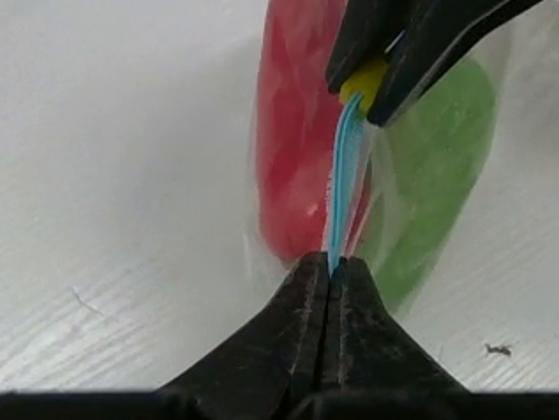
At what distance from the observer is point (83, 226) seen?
0.30 metres

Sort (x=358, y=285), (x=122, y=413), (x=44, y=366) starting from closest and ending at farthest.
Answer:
(x=122, y=413) → (x=358, y=285) → (x=44, y=366)

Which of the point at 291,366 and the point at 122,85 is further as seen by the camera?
the point at 122,85

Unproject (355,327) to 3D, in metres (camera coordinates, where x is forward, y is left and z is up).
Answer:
(0.101, -0.011, -0.017)

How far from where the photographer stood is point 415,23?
12.1cm

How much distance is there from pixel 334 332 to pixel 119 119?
0.23 metres

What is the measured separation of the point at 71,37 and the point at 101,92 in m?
0.03

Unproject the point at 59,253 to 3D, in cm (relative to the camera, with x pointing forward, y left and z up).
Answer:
(29.5, 8.9, -1.8)

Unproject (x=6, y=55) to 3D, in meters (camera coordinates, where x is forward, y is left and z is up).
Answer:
(0.311, 0.117, 0.067)

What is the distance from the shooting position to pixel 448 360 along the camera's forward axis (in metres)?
0.30

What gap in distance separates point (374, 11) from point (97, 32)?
0.725 ft

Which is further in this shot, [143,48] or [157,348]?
[143,48]

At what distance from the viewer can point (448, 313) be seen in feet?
1.00

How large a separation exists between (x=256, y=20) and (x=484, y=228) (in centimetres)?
14.5

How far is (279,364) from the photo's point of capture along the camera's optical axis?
89mm

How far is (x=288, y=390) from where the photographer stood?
0.08m

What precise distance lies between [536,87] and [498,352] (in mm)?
133

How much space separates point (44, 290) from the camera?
0.956 ft

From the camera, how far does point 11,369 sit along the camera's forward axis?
0.931 feet

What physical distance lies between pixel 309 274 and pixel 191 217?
0.586 feet

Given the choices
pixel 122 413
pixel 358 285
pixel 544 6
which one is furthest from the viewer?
pixel 544 6

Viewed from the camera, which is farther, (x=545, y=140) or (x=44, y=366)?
(x=545, y=140)

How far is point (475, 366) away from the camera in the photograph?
0.986ft
